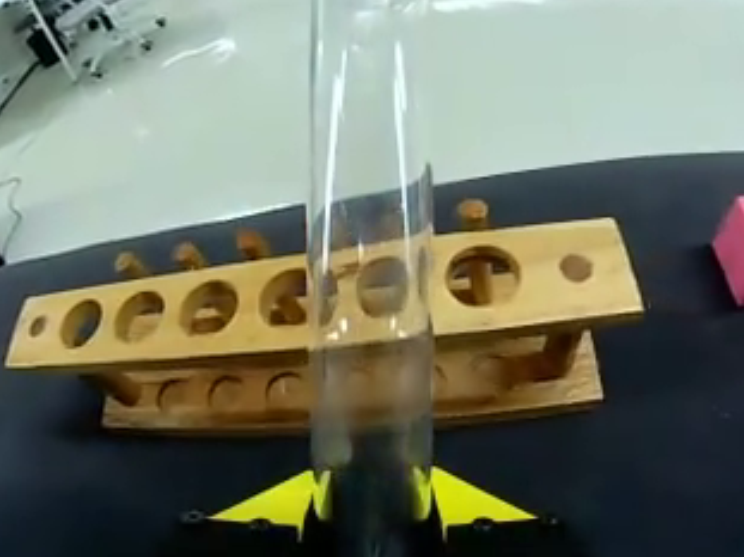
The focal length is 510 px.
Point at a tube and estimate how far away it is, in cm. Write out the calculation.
Location: (374, 190)
Edges: (314, 389), (431, 389)
Size in pixels = 431 − 314 = 117 px
Real size ≈ 2.3 cm
Depth = focal length × real size ÷ size in pixels = 510 × 2.3 ÷ 117 = 10.0 cm
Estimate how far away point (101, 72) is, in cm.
234.7
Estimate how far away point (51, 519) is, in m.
0.208
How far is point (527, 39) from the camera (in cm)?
176.9
